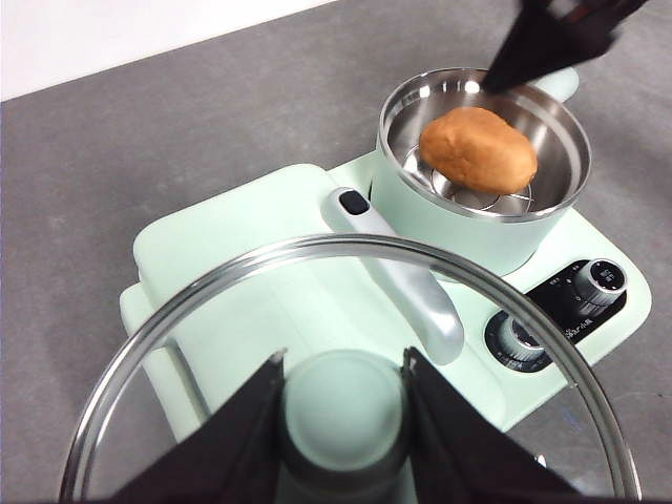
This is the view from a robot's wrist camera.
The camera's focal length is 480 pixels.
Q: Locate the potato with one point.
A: column 478, row 150
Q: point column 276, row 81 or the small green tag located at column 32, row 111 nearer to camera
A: not in the image
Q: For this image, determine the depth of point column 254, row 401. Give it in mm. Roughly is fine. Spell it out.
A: one hundred three millimetres
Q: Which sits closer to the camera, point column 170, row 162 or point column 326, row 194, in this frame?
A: point column 326, row 194
